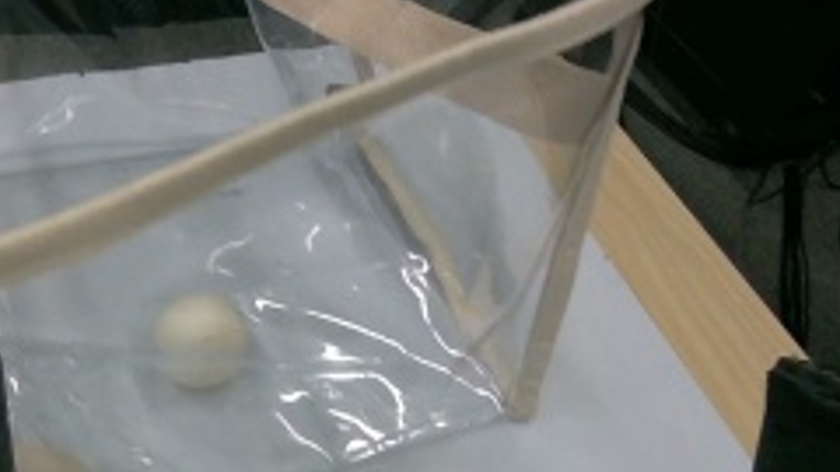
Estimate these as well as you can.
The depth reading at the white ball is 35.0 centimetres.
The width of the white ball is 4.0 centimetres.
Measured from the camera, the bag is 39.7 centimetres away.
